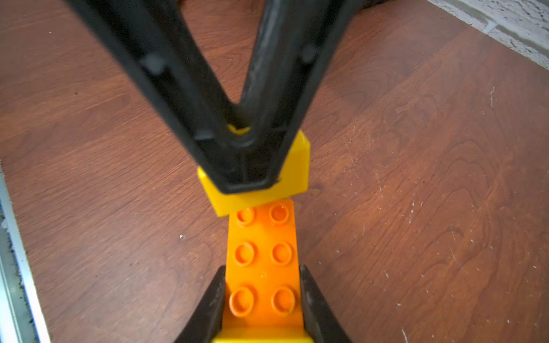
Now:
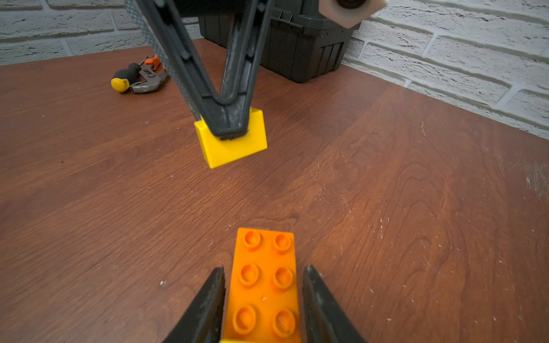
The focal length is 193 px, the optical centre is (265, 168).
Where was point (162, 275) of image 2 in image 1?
[181, 229]
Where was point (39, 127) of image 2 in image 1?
[48, 47]
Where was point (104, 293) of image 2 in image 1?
[128, 238]
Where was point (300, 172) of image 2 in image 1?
[332, 136]
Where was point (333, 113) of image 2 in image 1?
[382, 63]
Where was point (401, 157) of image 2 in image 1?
[453, 130]
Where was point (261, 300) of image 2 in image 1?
moved
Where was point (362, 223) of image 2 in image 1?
[391, 205]
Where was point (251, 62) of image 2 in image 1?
moved
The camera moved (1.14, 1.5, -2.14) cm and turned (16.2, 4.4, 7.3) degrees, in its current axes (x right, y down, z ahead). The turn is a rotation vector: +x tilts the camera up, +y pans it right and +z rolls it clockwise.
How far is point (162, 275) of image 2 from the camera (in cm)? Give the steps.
Match in image 1: (181, 229)
Lens distortion: small, but non-square pixels can throw off triangulation
Depth ≈ 14.3 cm
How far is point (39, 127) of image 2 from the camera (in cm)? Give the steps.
Match in image 1: (48, 47)
Lens distortion: small, but non-square pixels can throw off triangulation
Depth ≈ 23.6 cm
